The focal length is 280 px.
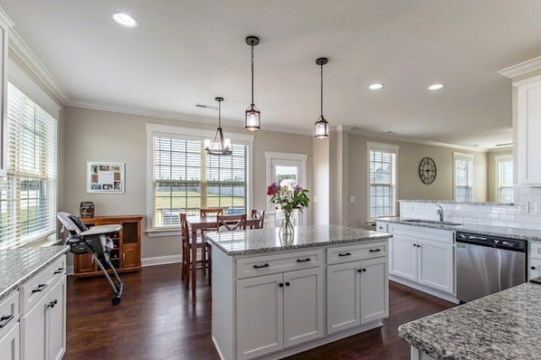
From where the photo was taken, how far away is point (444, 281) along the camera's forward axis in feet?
10.8

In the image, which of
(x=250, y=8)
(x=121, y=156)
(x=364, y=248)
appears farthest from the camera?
(x=121, y=156)

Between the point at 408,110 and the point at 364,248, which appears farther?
the point at 408,110

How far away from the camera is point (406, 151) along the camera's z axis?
721cm

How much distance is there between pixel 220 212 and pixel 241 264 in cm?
316

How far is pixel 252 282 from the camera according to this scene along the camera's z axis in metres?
2.05

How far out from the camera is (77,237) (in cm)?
331

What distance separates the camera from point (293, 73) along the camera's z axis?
3.26m

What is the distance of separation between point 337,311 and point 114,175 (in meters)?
4.06

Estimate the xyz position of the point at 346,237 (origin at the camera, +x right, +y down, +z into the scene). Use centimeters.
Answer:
(69, 53, 250)

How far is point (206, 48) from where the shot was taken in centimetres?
271

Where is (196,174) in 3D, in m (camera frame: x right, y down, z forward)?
(-1.40, -0.11, 5.29)

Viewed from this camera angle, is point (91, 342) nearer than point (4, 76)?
No

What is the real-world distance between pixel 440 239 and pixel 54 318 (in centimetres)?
386

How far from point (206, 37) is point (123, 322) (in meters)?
2.91

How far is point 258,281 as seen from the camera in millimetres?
2073

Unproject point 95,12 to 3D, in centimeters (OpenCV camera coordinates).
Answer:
(-137, -131, 220)

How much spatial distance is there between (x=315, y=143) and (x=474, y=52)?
3.87 m

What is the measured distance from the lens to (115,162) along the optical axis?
4.65 m

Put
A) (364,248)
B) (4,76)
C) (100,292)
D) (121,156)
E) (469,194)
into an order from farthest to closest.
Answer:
1. (469,194)
2. (121,156)
3. (100,292)
4. (364,248)
5. (4,76)

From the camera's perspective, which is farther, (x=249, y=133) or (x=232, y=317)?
(x=249, y=133)

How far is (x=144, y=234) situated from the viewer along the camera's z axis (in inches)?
190

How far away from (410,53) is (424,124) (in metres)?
3.44
